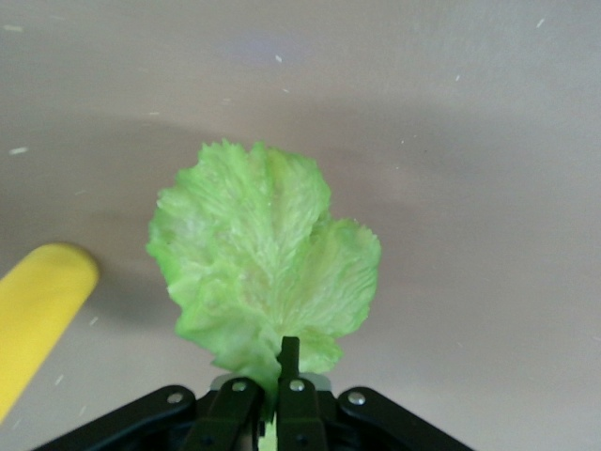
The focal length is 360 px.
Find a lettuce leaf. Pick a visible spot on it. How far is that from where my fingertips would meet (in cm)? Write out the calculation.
Where the fingertips would meet: pixel (279, 359), depth ≈ 16.4 cm
Lettuce leaf: pixel (249, 248), depth ≈ 13.8 cm
Forward = object depth − fingertip depth = 13.8 − 16.4 = -2.6 cm
Right of the fingertips ≈ -1.0 cm
Down from the fingertips ≈ -5.2 cm
Distance = √(forward² + right² + down²) = √((-2.6)² + (-1.0)² + (-5.2)²) = 5.9 cm
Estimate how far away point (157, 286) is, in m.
0.28
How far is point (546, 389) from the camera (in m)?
0.39
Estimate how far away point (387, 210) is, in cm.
26.6
